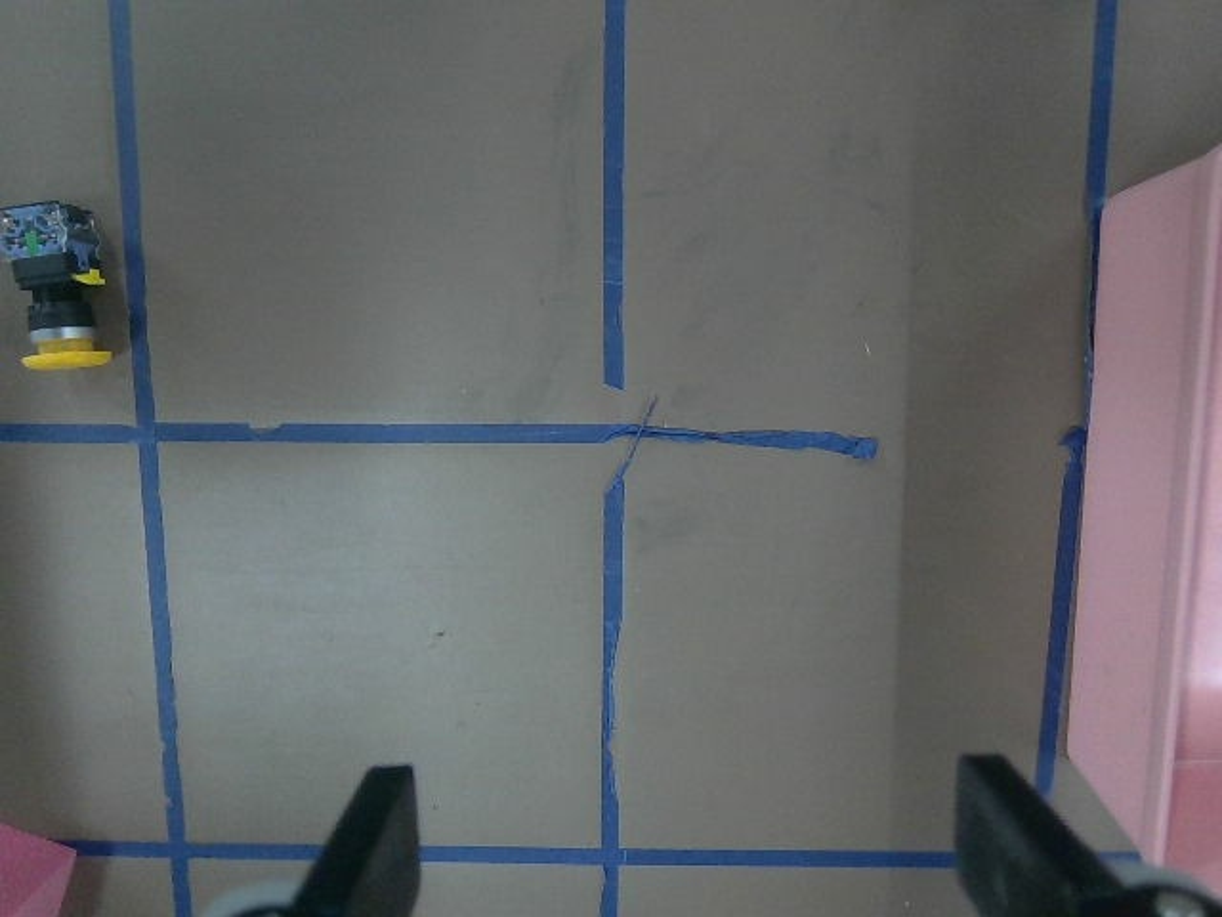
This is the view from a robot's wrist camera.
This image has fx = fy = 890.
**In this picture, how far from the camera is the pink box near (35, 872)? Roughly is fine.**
47 cm

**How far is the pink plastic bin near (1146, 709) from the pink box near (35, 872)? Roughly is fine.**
56 cm

